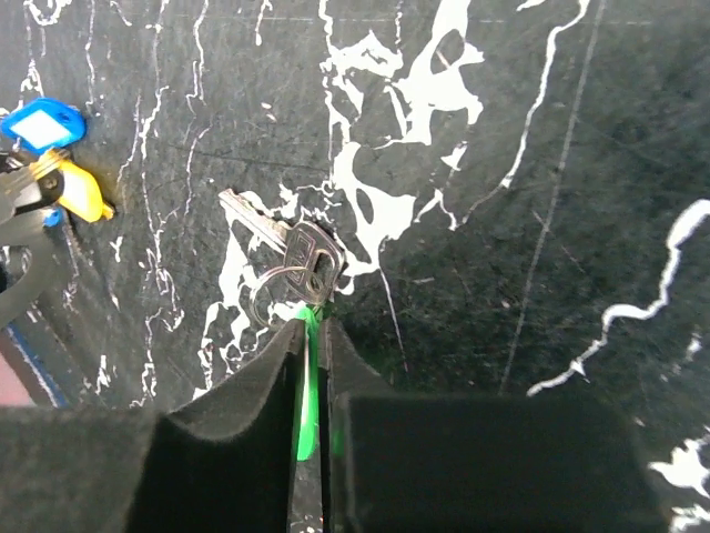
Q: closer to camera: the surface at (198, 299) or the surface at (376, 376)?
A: surface at (376, 376)
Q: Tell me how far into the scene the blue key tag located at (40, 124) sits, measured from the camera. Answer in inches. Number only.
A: 8.0
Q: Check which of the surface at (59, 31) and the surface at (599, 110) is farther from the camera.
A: surface at (59, 31)
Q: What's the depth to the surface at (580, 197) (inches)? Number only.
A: 3.9
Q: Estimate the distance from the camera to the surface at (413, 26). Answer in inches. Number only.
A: 4.2
